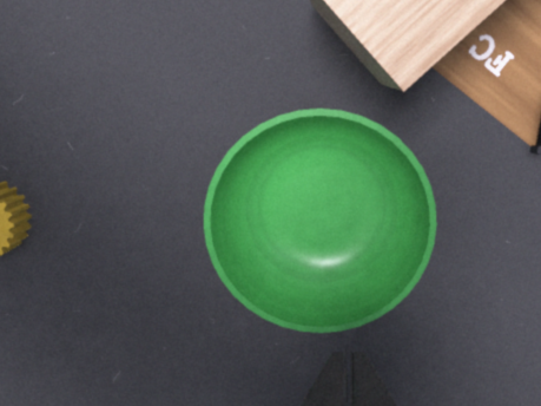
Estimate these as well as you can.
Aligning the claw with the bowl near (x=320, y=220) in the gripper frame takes 1.5cm left and 1.5cm up.
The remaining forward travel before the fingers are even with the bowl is 10.6cm.
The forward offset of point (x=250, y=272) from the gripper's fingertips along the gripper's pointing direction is 9.0cm.
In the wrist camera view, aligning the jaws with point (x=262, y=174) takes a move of 4.4cm left and 4.1cm up.
